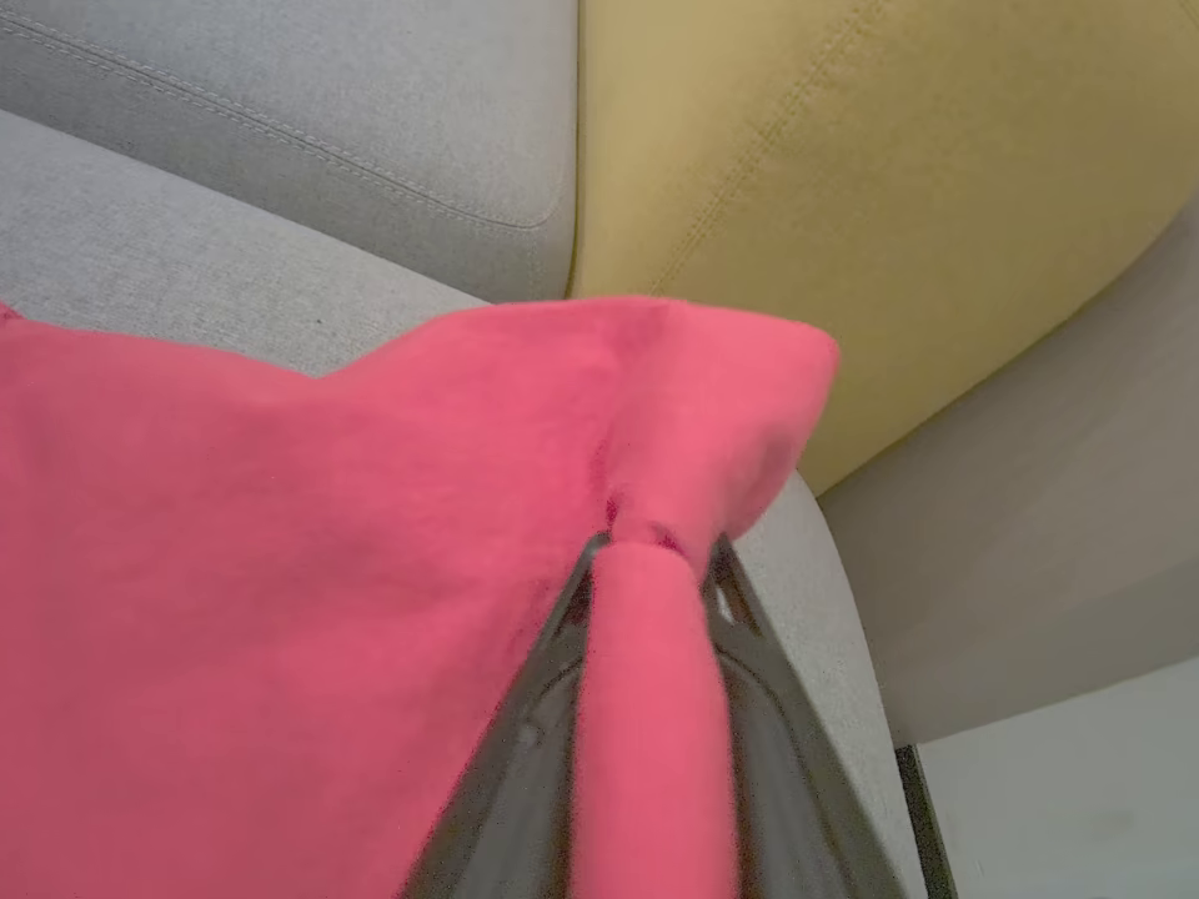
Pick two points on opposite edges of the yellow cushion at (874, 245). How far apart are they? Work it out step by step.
Physical size ≈ 39.3 cm
Edges: (577, 245), (1147, 245)
Apparent size = 1147 - 577 = 570 px
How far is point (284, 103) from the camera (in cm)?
35.6
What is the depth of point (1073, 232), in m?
0.376
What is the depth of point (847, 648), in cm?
33.9
